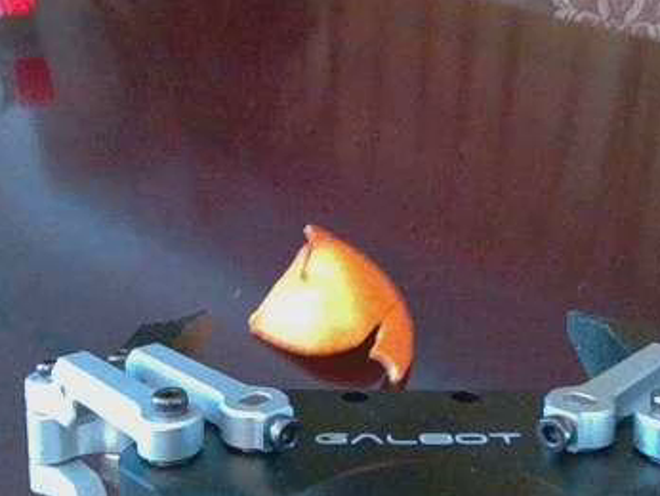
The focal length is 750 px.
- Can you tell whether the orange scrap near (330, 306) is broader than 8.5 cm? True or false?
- false
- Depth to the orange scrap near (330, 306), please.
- The orange scrap near (330, 306) sits about 0.234 m away.
